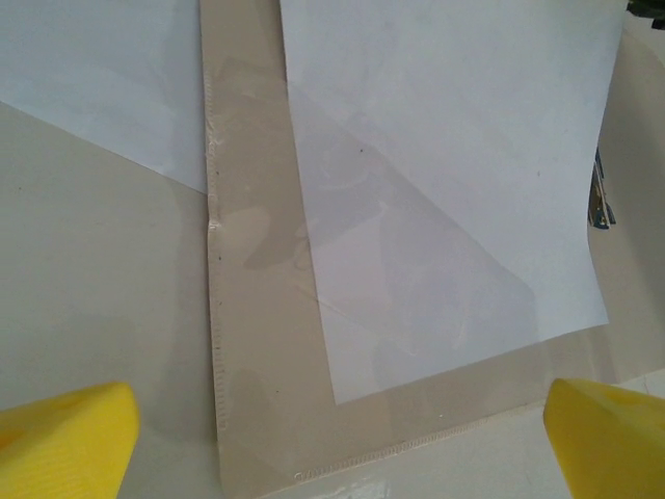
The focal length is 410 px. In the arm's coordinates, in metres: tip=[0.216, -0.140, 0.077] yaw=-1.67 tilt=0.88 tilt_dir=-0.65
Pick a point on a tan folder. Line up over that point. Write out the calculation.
Tan folder: at (249, 333)
Going straight down, the gripper lands at: (245, 388)
Gap right in the image ≈ 0.001 m
Gap up in the image ≈ 0.019 m
Image right, in the arm's axes = (cos(yaw), sin(yaw)) = (cos(-1.67), sin(-1.67)) = (-0.099, -0.995)
Image up, in the arm's axes = (-sin(yaw), cos(yaw)) = (0.995, -0.099)
Move = gap right · image right + gap up · image up = 0.001 · (-0.099, -0.995) + 0.019 · (0.995, -0.099) = (0.019, -0.003) m
Goal = tip + move = (0.216, -0.140) + (0.019, -0.003) = (0.235, -0.143) m
Length of the move = √(0.019² + (-0.003)²) = 0.019 m
Lined up to begin with (within 0.02 m)? 0.019 < 0.02, so yes
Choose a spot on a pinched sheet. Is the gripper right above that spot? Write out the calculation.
Pinched sheet: at (447, 156)
Going straight down, the gripper lands at: (245, 388)
Gap right in the image ≈ 0.111 m
Gap up in the image ≈ 0.119 m
Image right, in the arm's axes = (cos(yaw), sin(yaw)) = (cos(-1.67), sin(-1.67)) = (-0.099, -0.995)
Image up, in the arm's axes = (-sin(yaw), cos(yaw)) = (0.995, -0.099)
Move = gap right · image right + gap up · image up = 0.111 · (-0.099, -0.995) + 0.119 · (0.995, -0.099) = (0.107, -0.122) m
Goal = tip + move = (0.216, -0.140) + (0.107, -0.122) = (0.323, -0.262) m
Length of the move = √(0.107² + (-0.122)²) = 0.162 m
Lined up (within 0.02 m)? 0.162 ≥ 0.02, so no
